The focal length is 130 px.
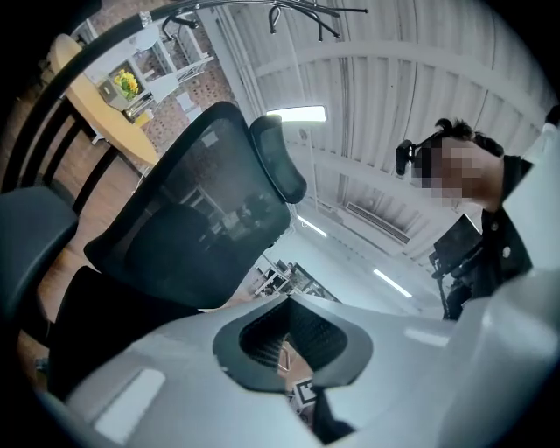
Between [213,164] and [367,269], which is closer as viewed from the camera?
[213,164]

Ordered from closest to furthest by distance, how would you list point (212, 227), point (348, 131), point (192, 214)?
1. point (192, 214)
2. point (212, 227)
3. point (348, 131)

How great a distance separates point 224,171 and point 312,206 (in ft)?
10.709

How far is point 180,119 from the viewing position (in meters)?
1.468

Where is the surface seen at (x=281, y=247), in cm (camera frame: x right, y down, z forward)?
(-4.0, 69.3, 420.2)

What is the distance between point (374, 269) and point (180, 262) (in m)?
3.528

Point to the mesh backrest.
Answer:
(188, 202)

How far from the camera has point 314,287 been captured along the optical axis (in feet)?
11.417

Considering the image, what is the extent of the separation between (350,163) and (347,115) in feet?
2.367

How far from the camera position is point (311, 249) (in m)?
4.078

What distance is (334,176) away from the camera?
2426mm

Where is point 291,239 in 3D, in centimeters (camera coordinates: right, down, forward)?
(30.3, 44.7, 429.3)

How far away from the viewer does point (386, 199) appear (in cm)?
188.7

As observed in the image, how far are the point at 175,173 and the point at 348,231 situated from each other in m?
3.199

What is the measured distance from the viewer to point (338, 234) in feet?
11.651

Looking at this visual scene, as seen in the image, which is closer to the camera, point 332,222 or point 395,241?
point 395,241

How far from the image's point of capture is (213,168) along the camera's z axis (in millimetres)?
284

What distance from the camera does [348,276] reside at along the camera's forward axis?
3.539 m
